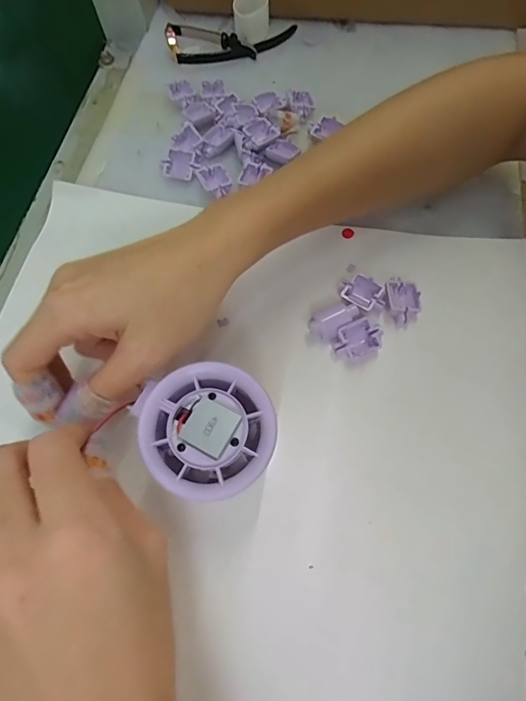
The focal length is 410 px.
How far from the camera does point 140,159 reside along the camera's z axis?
30.0 cm

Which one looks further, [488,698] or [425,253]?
[425,253]

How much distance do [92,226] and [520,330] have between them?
0.906 feet

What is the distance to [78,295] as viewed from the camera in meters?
0.171

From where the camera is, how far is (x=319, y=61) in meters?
0.342

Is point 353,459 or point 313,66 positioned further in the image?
point 313,66

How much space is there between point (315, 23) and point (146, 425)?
36.3cm

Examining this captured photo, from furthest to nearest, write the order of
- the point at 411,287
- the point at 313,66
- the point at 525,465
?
the point at 313,66, the point at 411,287, the point at 525,465

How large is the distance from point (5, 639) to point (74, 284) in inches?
4.90

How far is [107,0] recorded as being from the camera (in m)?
0.330

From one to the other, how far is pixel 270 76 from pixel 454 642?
0.392 meters

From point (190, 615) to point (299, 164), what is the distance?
0.749 ft

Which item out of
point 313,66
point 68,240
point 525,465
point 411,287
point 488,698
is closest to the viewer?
point 488,698

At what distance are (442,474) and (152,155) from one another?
0.923ft

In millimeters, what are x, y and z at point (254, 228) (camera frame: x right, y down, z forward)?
(-4, -59, 199)

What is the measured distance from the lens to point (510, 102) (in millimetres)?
216

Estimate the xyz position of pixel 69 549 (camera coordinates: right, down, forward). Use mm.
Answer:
(-58, 59, 123)

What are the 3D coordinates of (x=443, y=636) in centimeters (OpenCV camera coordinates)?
(8.3, 13.2, 19.2)

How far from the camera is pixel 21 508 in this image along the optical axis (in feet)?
0.436

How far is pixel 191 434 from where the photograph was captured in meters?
0.172

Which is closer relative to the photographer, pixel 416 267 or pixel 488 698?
pixel 488 698

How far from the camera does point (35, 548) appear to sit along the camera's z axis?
123 mm

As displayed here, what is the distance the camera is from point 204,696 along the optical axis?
0.616 ft
